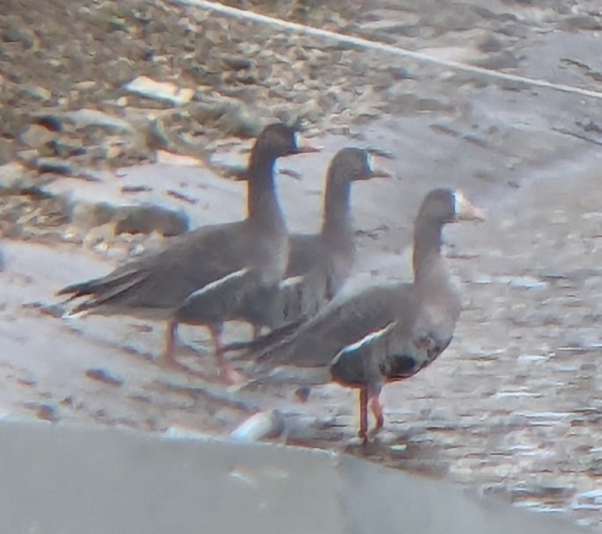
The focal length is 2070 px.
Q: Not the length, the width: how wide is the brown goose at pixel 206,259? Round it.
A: 0.2 m
